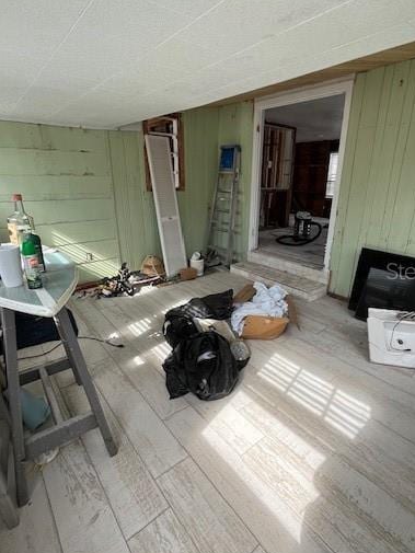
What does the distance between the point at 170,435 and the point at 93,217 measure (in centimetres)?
285

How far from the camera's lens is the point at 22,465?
4.47 feet

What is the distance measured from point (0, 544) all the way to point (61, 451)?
0.41m

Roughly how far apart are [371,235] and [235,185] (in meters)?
2.07

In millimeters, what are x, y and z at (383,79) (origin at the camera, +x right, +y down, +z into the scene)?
(1679, -1873, 2547)

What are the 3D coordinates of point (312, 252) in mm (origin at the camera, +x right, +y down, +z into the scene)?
(1722, -395, 4502)

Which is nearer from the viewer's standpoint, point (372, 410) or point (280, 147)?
point (372, 410)

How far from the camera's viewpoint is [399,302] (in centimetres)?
264

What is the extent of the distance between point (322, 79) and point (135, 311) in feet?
10.4

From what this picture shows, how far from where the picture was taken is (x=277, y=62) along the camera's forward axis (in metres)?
1.57

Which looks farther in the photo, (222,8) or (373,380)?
(373,380)

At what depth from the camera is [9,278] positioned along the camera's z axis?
1.23 m

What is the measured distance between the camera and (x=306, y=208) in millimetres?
8722

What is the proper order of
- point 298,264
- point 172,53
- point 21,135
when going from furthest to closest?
1. point 298,264
2. point 21,135
3. point 172,53

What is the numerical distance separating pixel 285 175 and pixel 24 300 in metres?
6.35

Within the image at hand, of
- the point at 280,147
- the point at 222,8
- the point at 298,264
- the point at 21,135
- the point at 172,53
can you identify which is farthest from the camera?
the point at 280,147

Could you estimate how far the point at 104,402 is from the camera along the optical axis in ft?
6.31

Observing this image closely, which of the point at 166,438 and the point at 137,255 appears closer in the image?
the point at 166,438

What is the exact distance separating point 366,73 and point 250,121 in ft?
5.12

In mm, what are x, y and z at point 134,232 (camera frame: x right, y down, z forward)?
(-999, -612, 4010)

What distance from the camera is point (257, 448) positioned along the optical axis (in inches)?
61.3

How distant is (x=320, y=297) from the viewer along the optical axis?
3.35m

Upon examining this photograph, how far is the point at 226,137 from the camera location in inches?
167
